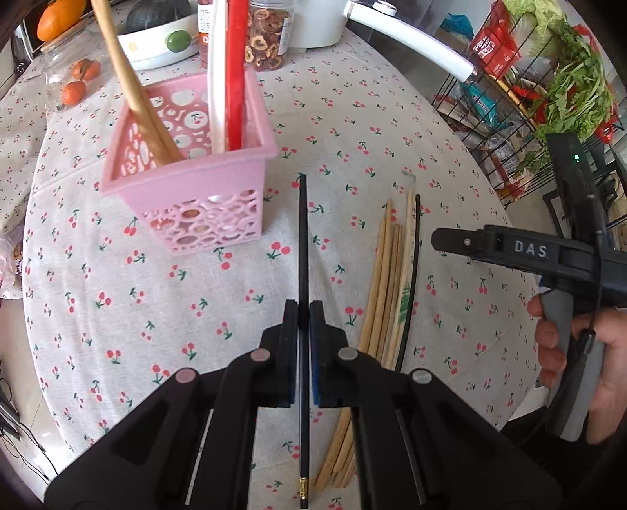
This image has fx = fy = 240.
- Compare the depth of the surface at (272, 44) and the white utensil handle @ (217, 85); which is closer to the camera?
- The white utensil handle @ (217, 85)
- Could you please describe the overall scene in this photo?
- A table covered with a white cloth patterned with small red cherries holds a pink perforated basket, several chopsticks, jars and a white pan. A black gripper reaches in from the bottom of the view, and a hand at the right holds another black device. A wire rack with leafy greens and red packaging stands in the background.
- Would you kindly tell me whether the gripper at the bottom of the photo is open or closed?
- The gripper is closed, with its jaws together around a thin dark stick.
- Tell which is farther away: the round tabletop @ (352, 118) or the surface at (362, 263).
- The round tabletop @ (352, 118)
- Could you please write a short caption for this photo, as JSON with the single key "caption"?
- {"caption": "A black gripper holds a dark chopstick above a cherry-print tablecloth"}
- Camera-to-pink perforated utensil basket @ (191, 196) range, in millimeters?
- Approximately 103 mm
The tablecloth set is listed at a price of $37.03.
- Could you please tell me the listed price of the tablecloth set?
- The listed price is $37.03.
